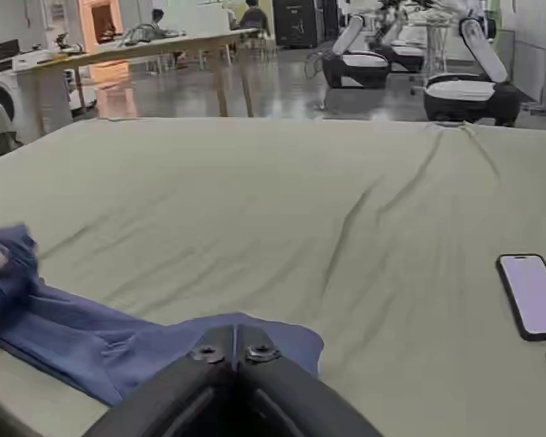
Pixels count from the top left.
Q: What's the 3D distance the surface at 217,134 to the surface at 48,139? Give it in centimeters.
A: ~75.0 cm
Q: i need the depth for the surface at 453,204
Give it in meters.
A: ~0.645 m
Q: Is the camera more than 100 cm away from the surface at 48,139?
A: yes
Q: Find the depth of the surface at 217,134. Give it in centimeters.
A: ~114.6 cm
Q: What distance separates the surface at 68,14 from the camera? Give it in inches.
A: ~256.6 in
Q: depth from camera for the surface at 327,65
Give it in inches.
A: ~144.3 in
